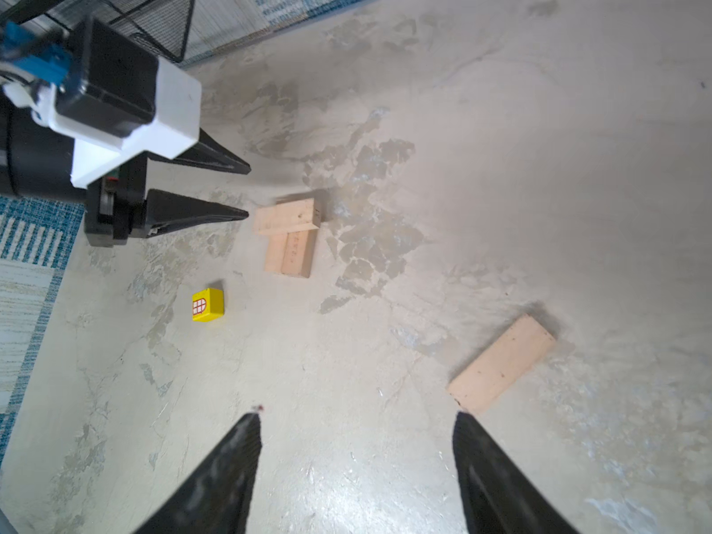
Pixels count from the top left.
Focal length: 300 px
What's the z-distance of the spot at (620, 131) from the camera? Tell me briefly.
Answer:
0.212 meters, roughly.
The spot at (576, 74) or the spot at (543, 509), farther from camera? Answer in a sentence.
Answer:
That's the spot at (576, 74).
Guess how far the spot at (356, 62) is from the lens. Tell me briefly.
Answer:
Close to 0.339 meters.
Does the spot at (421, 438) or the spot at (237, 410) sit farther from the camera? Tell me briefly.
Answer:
The spot at (237, 410).
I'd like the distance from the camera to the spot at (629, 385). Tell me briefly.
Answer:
Maybe 0.183 meters.
